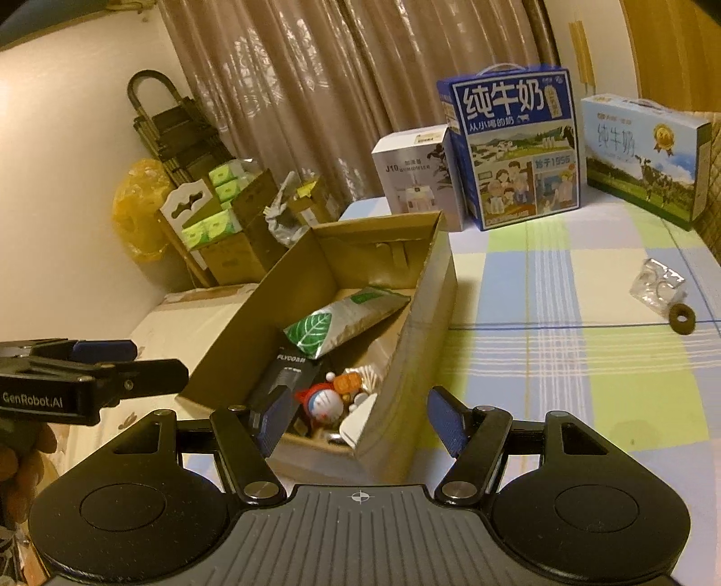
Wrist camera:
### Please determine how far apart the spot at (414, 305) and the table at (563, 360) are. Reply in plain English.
Just about 20.4 cm.

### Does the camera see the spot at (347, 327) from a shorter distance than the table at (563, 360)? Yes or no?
no

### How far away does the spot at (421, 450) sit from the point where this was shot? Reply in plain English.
Around 32.5 cm.

